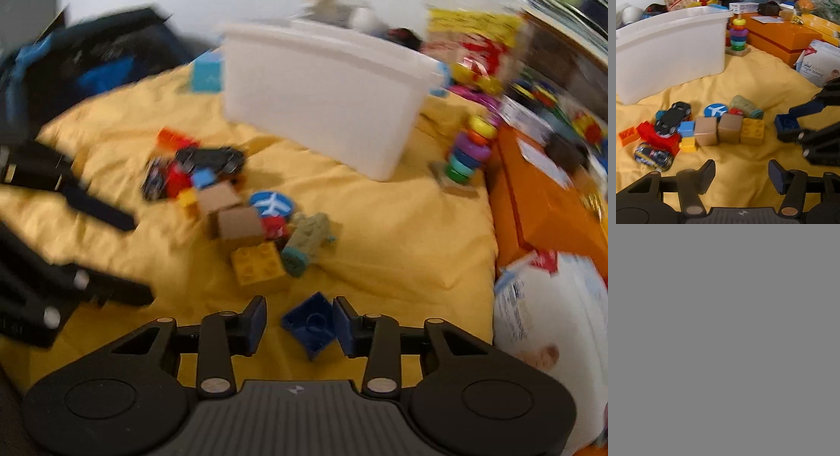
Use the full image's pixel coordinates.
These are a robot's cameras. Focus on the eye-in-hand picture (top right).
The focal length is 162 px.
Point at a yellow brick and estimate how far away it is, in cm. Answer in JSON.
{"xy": [752, 131], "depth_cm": 21.3}
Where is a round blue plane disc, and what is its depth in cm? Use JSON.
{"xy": [715, 110], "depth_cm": 24.5}
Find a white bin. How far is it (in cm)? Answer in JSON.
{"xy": [666, 45], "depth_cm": 22.1}
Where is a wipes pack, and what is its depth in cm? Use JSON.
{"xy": [828, 64], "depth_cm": 27.6}
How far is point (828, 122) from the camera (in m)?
0.25
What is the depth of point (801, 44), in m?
0.34
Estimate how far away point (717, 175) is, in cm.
18.7
